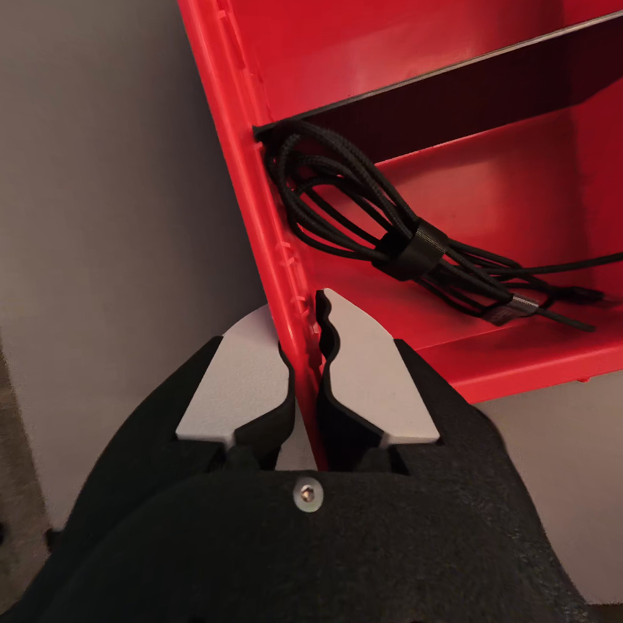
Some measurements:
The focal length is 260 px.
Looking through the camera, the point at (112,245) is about 19 cm away.
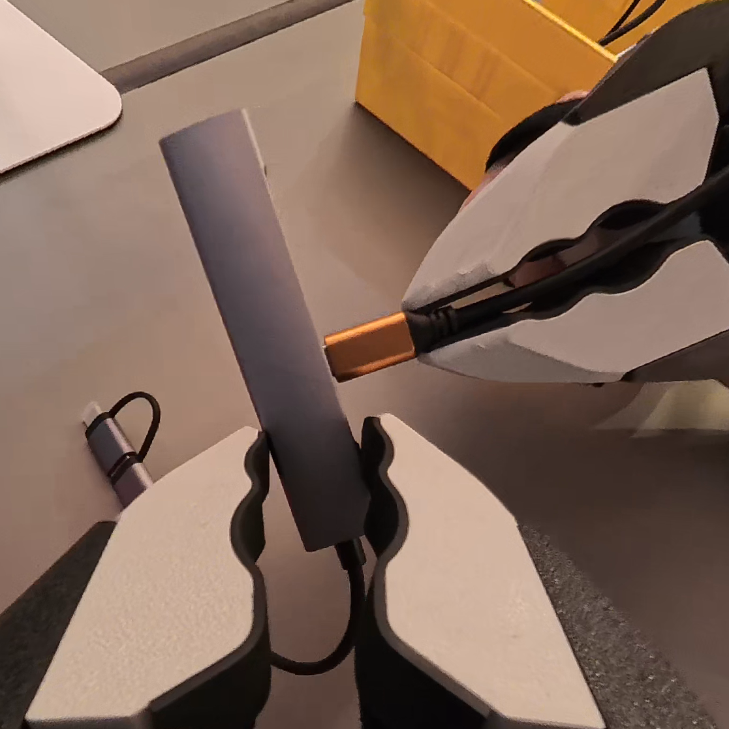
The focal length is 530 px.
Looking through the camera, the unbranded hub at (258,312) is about 13 cm away.
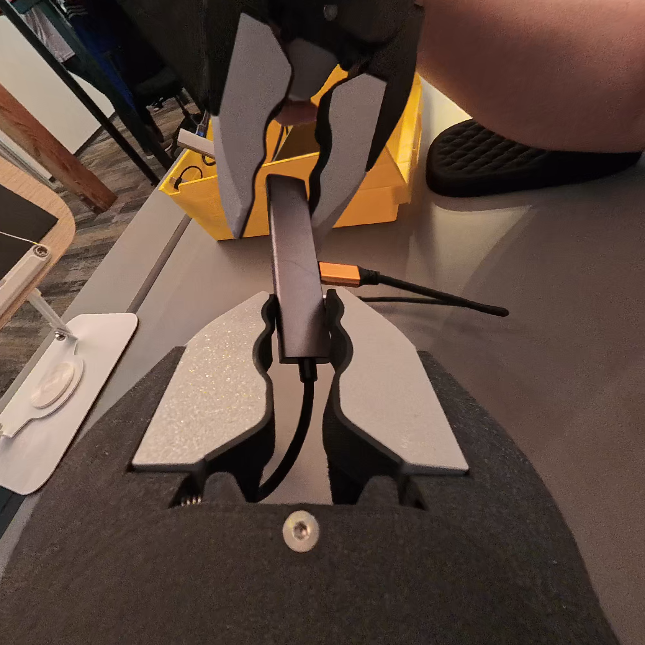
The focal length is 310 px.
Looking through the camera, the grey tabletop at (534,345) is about 24 cm away.
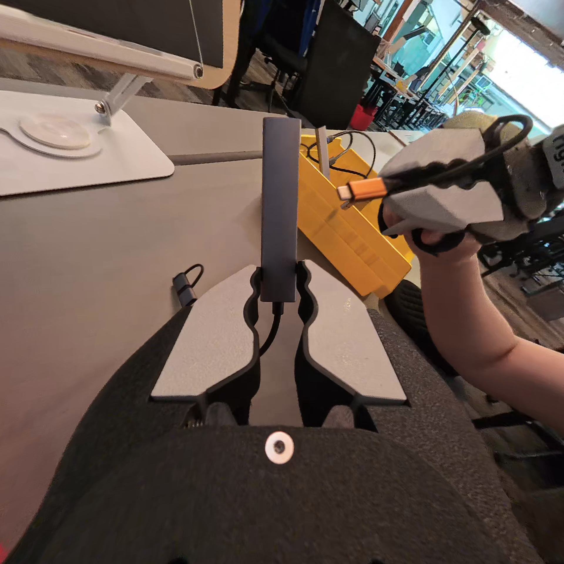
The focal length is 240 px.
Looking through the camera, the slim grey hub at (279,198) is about 14 cm away.
